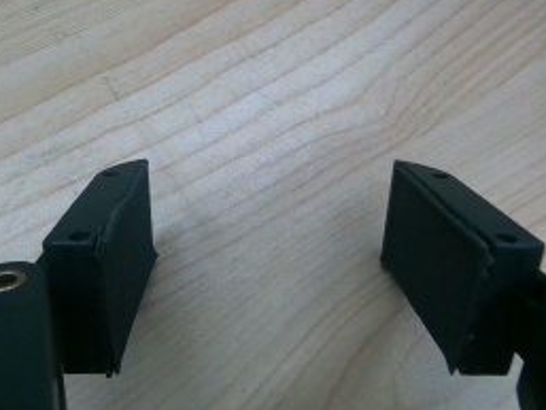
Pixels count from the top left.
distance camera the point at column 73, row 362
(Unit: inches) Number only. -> 2.8
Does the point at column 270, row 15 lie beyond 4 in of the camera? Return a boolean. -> true
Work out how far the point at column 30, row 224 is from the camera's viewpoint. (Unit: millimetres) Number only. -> 107
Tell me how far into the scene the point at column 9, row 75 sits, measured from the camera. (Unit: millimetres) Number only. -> 127
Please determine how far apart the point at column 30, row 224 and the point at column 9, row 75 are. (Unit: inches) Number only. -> 2.0
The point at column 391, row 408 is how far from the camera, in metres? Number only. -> 0.096
